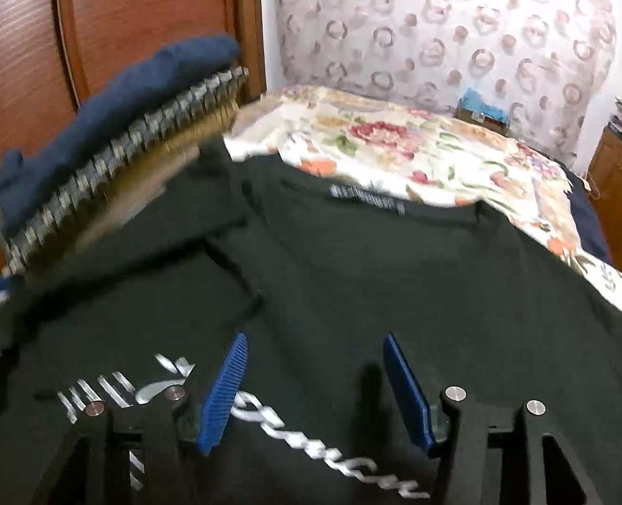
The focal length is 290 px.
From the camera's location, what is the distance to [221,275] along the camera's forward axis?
0.676 feet

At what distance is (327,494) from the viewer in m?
0.115

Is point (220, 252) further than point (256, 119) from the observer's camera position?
No

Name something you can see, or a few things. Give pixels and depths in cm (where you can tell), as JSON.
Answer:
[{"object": "t-shirt", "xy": [410, 272]}, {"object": "floral bedspread", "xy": [410, 150], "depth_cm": 83.6}]

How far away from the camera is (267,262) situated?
206 mm

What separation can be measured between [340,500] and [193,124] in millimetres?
318

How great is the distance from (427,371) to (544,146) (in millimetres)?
1914

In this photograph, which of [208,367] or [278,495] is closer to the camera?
[208,367]

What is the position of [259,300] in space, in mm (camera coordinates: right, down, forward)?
(-35, 32, 194)

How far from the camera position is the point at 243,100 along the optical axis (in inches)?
42.71

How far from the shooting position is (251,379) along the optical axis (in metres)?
0.167

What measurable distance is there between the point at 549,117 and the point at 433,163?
1175mm

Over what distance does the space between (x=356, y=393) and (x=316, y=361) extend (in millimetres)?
31

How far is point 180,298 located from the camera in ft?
0.624

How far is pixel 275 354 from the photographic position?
0.175 m

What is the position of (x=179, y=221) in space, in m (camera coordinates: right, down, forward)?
(-0.102, -0.025, 0.212)

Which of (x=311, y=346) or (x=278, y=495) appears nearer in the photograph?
(x=278, y=495)

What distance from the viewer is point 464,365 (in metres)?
0.151
